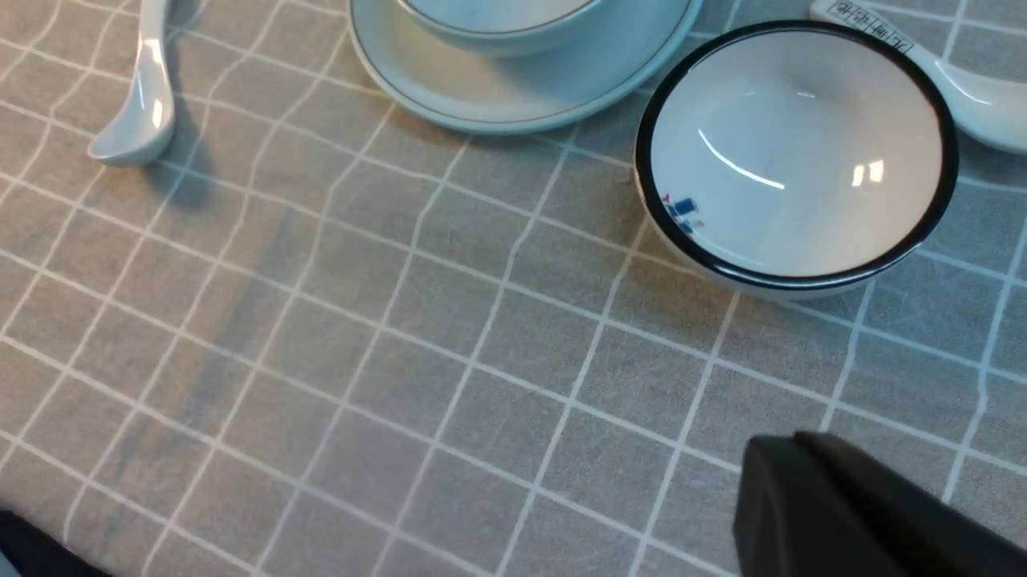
For a grab at the centre of this view, which way would the grab be too far relative to the bowl at x=797, y=157, left or right?
A. right
B. left
B.
If the bowl at x=797, y=157 were dragged vertically to the bottom of the photo, would the bottom-right quarter contain it?
A. yes
B. no
A.
